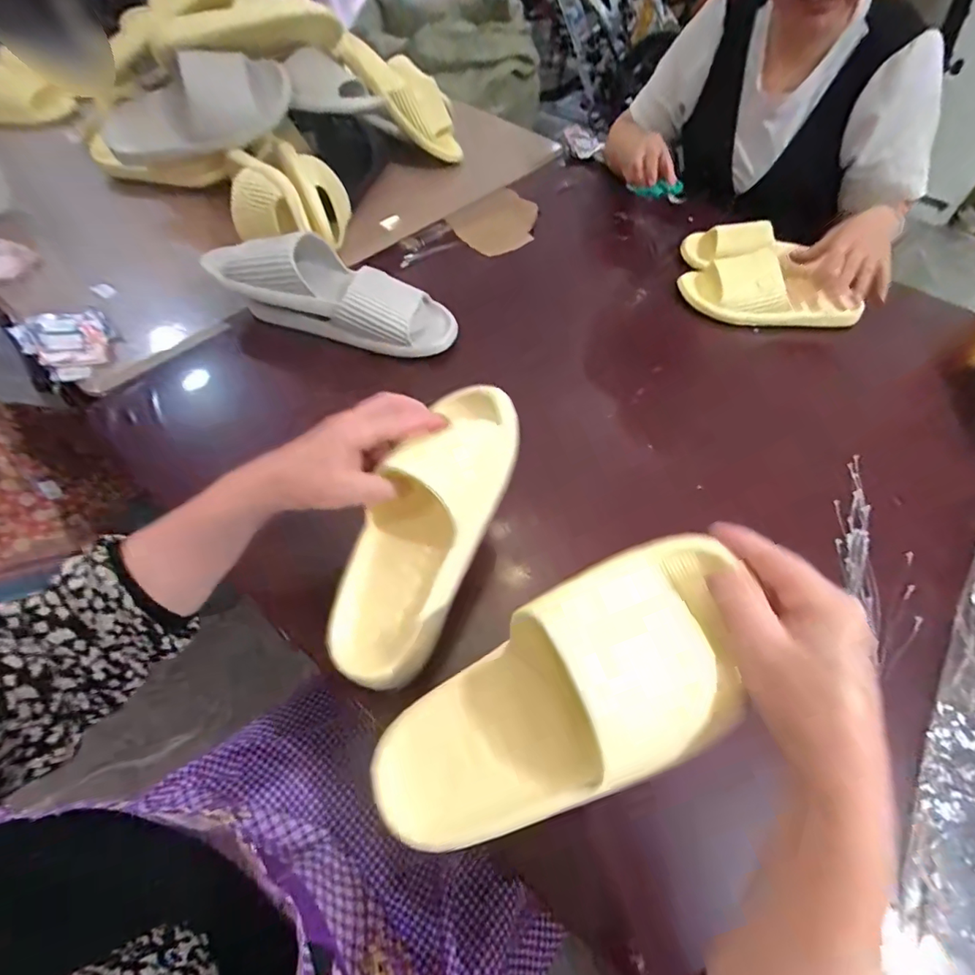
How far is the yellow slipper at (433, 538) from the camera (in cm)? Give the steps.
Edges: (483, 386), (350, 681)
Actual span across the view: about 25.2 cm
Apparent span = sqrt((483 - 350)^2 + (681 - 386)^2) = 324 px
Focal length: about 510 px
Distance = focal length * actual span / apparent span = 510 * 25.2 / 324 = 39.7 cm
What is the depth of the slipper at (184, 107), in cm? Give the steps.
Edges: (100, 129), (292, 91)
Actual span across the view: about 28.8 cm
Apparent span = sqrt((292 - 100)^2 + (129 - 91)^2) = 196 px
Distance = focal length * actual span / apparent span = 510 * 28.8 / 196 = 74.9 cm
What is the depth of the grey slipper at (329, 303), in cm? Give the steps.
Edges: (201, 258), (459, 329)
Actual span across the view: about 33.6 cm
Apparent span = sqrt((459 - 201)^2 + (329 - 258)^2) = 268 px
Distance = focal length * actual span / apparent span = 510 * 33.6 / 268 = 63.9 cm
